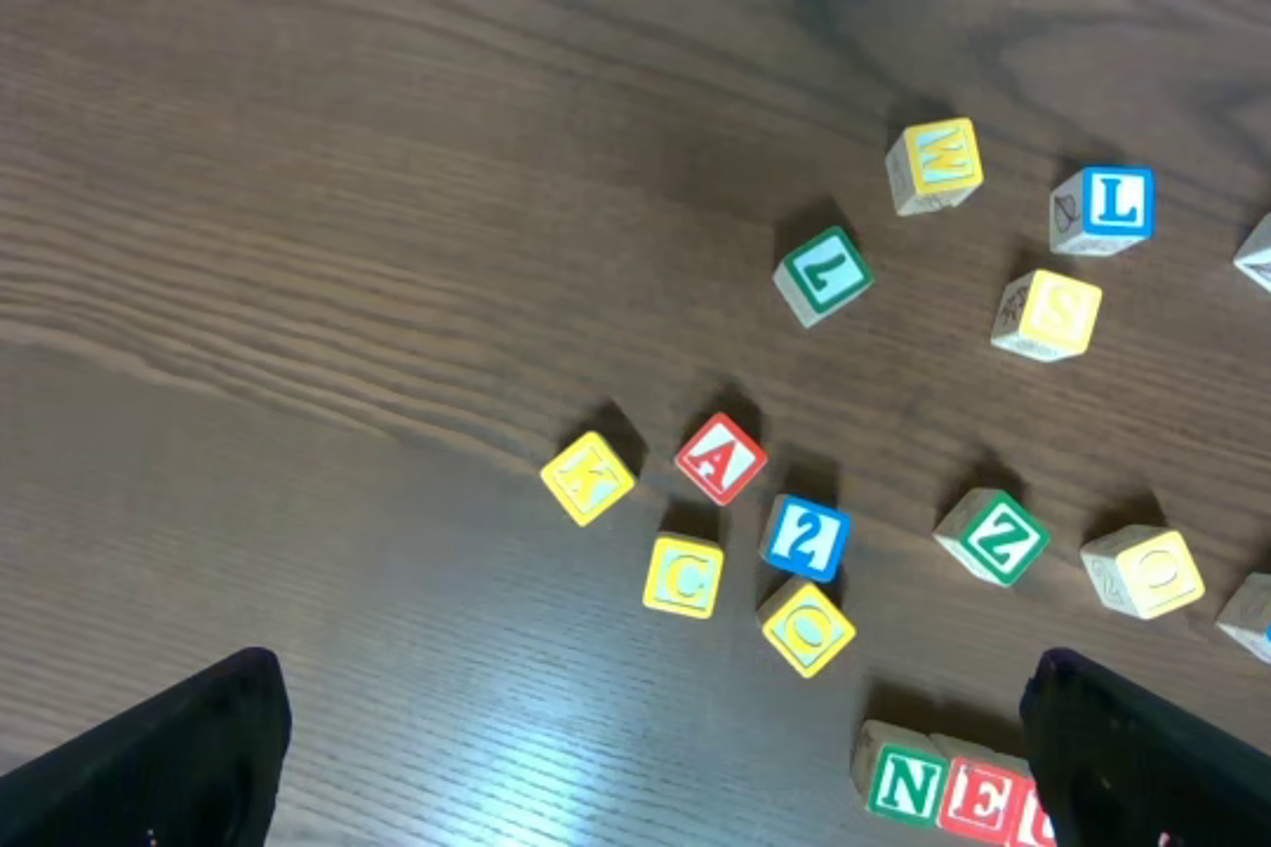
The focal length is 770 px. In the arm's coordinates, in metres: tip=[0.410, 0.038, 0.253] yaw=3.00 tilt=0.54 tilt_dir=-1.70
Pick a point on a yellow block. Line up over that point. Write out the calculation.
Yellow block: pixel (686, 561)
Where the gripper would land: (647, 545)
Offset right in the picture ≈ 0.017 m
Offset up in the picture ≈ -0.004 m
Picture right, in the arm's axes = (cos(yaw), sin(yaw)) = (cos(3.00), sin(3.00)) = (-0.990, 0.141)
Picture up, in the arm's axes = (-sin(yaw), cos(yaw)) = (-0.141, -0.990)
Move = offset right × picture right + offset up × picture up = 0.017 × (-0.990, 0.141) + (-0.004) × (-0.141, -0.990) = (-0.016, 0.006) m
New position = tip + move = (0.410, 0.038) + (-0.016, 0.006) = (0.394, 0.044) m
Length of the move = √((-0.016)² + 0.006²) = 0.017 m
Lined up before moving (within 0.02 m)? 0.017 < 0.02, so yes
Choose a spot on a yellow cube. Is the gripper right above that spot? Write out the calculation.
Yellow cube: pixel (587, 478)
Where the gripper would land: (647, 545)
Offset right in the picture ≈ -0.026 m
Offset up in the picture ≈ 0.031 m
Picture right, in the arm's axes = (cos(yaw), sin(yaw)) = (cos(3.00), sin(3.00)) = (-0.990, 0.141)
Picture up, in the arm's axes = (-sin(yaw), cos(yaw)) = (-0.141, -0.990)
Move = offset right × picture right + offset up × picture up = -0.026 × (-0.990, 0.141) + 0.031 × (-0.141, -0.990) = (0.021, -0.034) m
New position = tip + move = (0.410, 0.038) + (0.021, -0.034) = (0.431, 0.004) m
Length of the move = √(0.021² + (-0.034)²) = 0.040 m
Lined up (within 0.02 m)? 0.040 ≥ 0.02, so no
